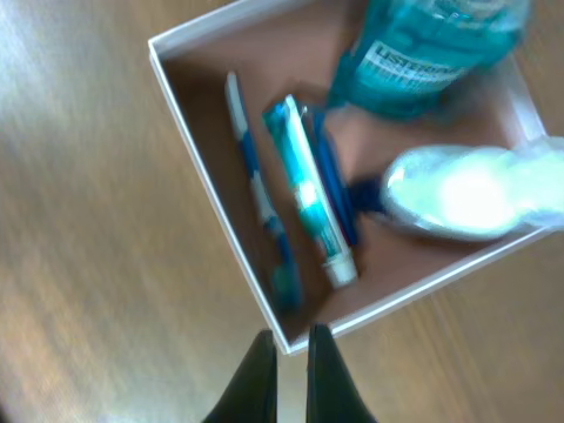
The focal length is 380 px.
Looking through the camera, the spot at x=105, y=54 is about 30 centimetres away.
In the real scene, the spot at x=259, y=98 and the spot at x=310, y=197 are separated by 9 centimetres, point to point.
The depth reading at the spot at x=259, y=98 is 31 centimetres.
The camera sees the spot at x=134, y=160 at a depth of 30 centimetres.
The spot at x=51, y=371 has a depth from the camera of 29 centimetres.
